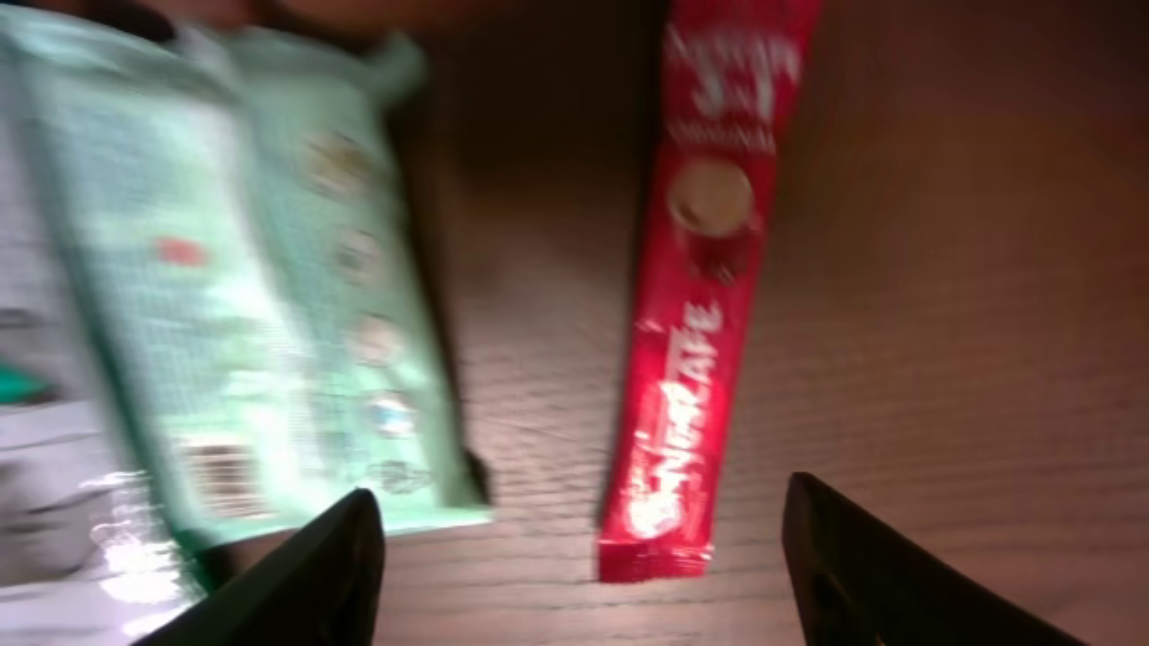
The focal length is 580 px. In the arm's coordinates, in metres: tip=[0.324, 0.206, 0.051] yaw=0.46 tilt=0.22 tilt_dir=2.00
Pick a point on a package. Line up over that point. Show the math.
Package: at (736, 42)
Where the gripper would land: (568, 400)
Offset right in the picture ≈ 0.036 m
Offset up in the picture ≈ 0.087 m
Picture right, in the arm's axes = (cos(yaw), sin(yaw)) = (cos(0.46), sin(0.46)) = (0.896, 0.444)
Picture up, in the arm's axes = (-sin(yaw), cos(yaw)) = (-0.444, 0.896)
Move = offset right · picture right + offset up · picture up = 0.036 · (0.896, 0.444) + 0.087 · (-0.444, 0.896) = (-0.006, 0.094) m
New position = tip + move = (0.324, 0.206) + (-0.006, 0.094) = (0.318, 0.300) m
Distance to move = √((-0.006)² + 0.094²) = 0.094 m
Already lined up (within 0.02 m)? 0.094 ≥ 0.02, so no
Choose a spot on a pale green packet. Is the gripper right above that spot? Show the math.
Pale green packet: at (316, 92)
Where the gripper would land: (568, 400)
Offset right in the picture ≈ -0.049 m
Offset up in the picture ≈ 0.074 m
Picture right, in the arm's axes = (cos(yaw), sin(yaw)) = (cos(0.46), sin(0.46)) = (0.896, 0.444)
Picture up, in the arm's axes = (-sin(yaw), cos(yaw)) = (-0.444, 0.896)
Move = offset right · picture right + offset up · picture up = -0.049 · (0.896, 0.444) + 0.074 · (-0.444, 0.896) = (-0.077, 0.045) m
New position = tip + move = (0.324, 0.206) + (-0.077, 0.045) = (0.247, 0.251) m
Distance to move = √((-0.077)² + 0.045²) = 0.089 m
Lined up (within 0.02 m)? 0.089 ≥ 0.02, so no
